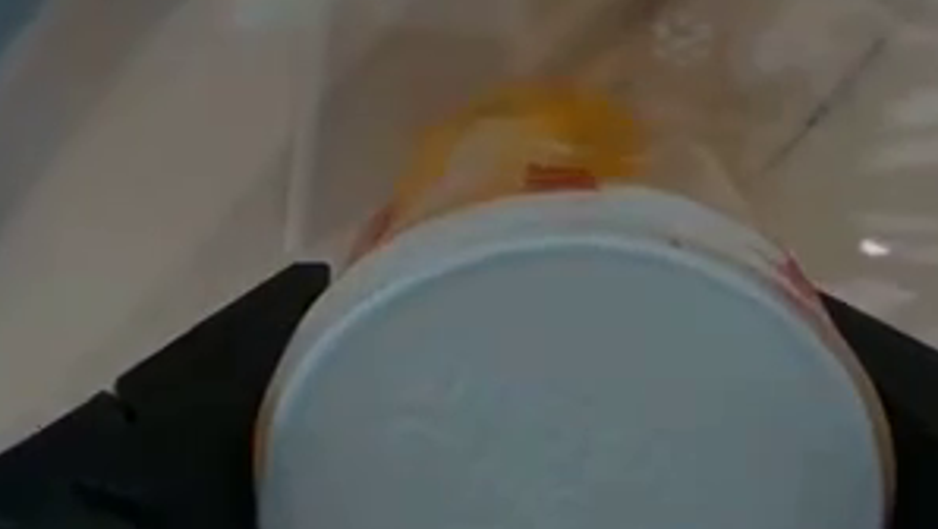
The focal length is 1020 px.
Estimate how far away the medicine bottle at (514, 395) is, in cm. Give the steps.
True size ≈ 3.9 cm
Endpoints: (269, 395), (873, 395)
Size in pixels = 873 − 269 = 604 px
Distance = focal length × true size / size in pixels = 1020 × 3.9 / 604 = 6.6 cm
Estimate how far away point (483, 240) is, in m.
0.07
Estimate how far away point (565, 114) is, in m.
0.12
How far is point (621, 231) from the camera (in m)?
0.07
